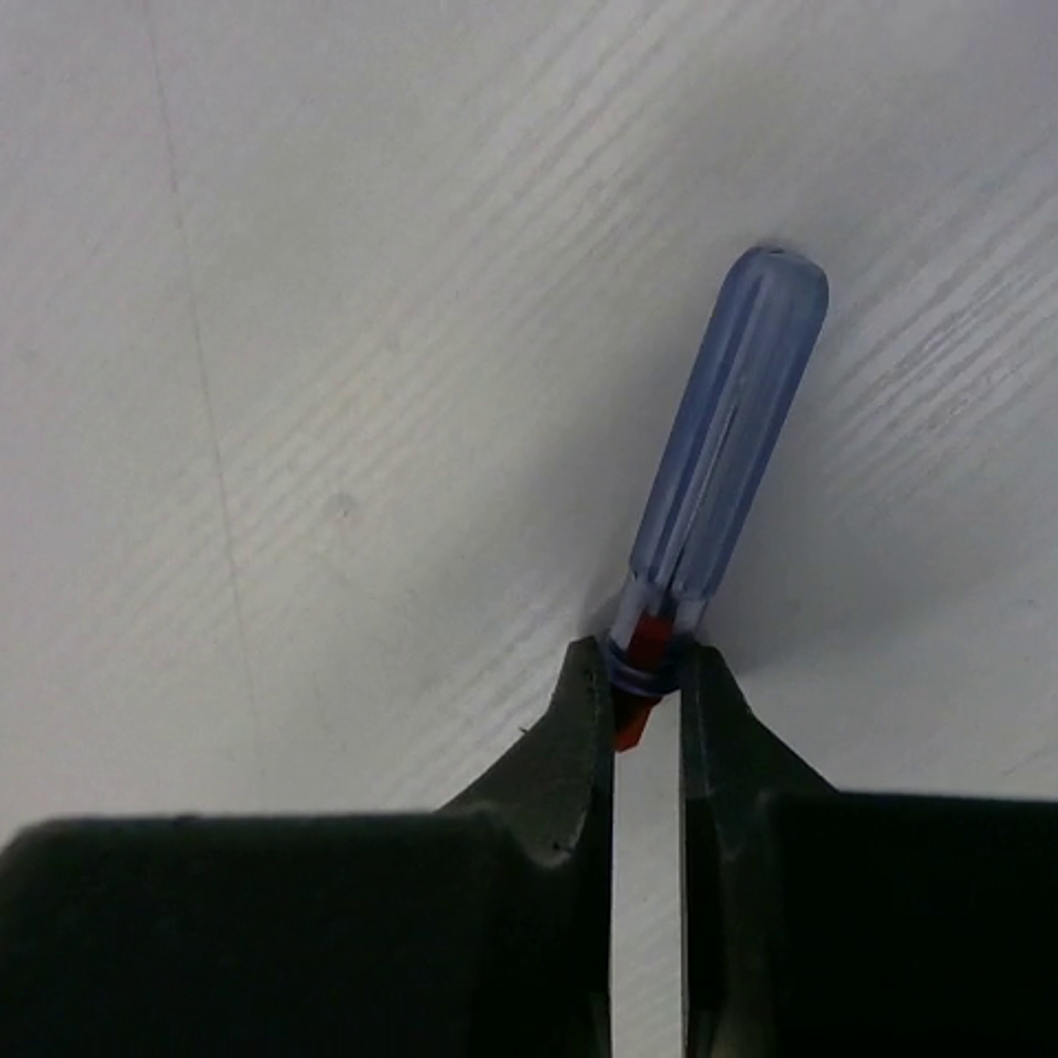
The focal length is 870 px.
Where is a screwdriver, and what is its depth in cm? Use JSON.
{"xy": [770, 307], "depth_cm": 11.6}
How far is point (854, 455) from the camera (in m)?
0.132
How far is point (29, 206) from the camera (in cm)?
12.6
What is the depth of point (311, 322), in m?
0.130
